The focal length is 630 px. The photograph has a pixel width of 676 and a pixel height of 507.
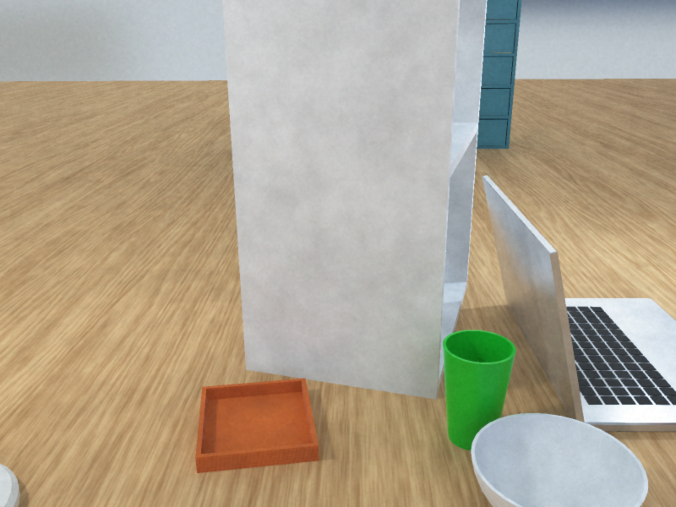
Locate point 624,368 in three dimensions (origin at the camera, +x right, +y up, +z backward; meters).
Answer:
(0.357, -0.144, -0.784)

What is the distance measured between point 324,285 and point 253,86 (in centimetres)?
23.8

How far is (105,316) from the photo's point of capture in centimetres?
96.5

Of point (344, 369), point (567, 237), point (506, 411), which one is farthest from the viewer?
point (567, 237)

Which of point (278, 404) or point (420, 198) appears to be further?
point (278, 404)

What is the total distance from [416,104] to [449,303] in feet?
1.35

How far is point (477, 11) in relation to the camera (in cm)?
90.8

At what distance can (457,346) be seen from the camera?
0.67 meters

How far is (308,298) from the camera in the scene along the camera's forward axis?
75.1 cm

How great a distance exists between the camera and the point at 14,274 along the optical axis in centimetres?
113.3

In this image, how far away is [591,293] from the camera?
40.78 inches

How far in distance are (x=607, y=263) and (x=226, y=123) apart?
2065 millimetres

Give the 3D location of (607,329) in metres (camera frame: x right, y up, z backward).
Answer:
(0.381, -0.108, -0.886)

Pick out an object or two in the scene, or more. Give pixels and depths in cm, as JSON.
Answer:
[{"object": "laptop", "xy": [602, 333], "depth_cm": 87.5}, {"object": "cup", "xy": [475, 381], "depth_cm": 61.8}, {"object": "tray", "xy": [255, 426], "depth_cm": 69.3}]

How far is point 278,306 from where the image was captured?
0.77 meters

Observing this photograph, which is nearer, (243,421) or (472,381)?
(472,381)

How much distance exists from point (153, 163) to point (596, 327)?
1555 millimetres

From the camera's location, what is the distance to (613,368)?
2.574ft
